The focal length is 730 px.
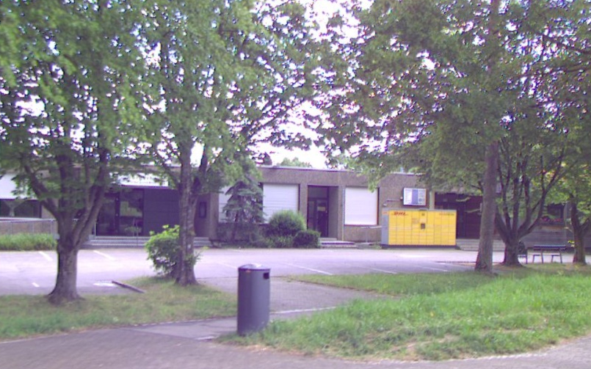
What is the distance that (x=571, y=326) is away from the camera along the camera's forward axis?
968cm

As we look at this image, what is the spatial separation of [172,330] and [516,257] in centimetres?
2336

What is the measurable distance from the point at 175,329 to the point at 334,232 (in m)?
30.7

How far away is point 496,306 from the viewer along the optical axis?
33.9 ft

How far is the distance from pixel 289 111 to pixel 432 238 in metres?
22.6

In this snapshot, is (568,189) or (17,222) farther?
(17,222)

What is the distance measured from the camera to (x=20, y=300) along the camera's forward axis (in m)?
14.6

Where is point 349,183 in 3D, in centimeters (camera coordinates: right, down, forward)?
(300, -2, 4202)

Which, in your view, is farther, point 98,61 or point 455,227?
point 455,227

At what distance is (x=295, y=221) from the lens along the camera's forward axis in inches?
1518

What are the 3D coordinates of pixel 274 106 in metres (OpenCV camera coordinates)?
(-0.57, -1.96, 19.07)

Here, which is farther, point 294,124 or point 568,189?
point 568,189

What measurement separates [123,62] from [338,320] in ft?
16.6

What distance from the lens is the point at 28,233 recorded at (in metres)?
32.1

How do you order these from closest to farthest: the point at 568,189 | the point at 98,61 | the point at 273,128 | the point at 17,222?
1. the point at 98,61
2. the point at 273,128
3. the point at 568,189
4. the point at 17,222

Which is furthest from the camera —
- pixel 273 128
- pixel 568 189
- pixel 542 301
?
pixel 568 189

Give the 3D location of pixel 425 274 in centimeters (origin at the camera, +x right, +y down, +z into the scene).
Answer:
(434, 293, 2492)

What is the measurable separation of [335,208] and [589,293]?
99.6 ft

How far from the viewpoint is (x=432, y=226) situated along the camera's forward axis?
1617 inches

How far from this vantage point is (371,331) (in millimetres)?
9483

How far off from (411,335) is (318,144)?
9499 mm

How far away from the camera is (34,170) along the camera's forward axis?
15559 mm

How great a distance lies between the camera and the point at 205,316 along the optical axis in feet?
45.2
